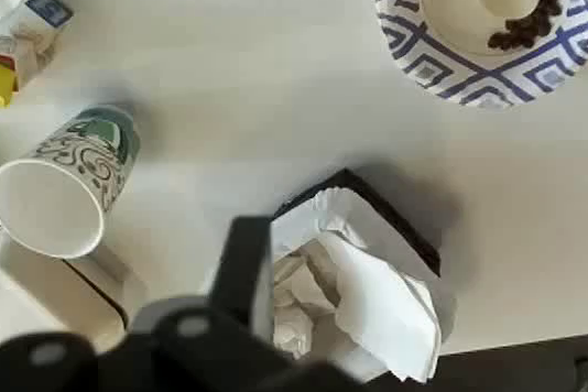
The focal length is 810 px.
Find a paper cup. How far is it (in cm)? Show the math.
Pixel: (55, 186)
Edge pixels: (9, 234), (139, 145)
Size in pixels = sqrt((139 - 9)^2 + (234 - 145)^2) = 158 px
Real size ≈ 12.0 cm
Distance from the camera = focal length * real size / size in pixels = 810 * 12.0 / 158 = 61.5 cm
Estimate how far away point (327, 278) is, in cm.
70.6
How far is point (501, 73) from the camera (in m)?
0.574
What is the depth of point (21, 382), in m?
0.101
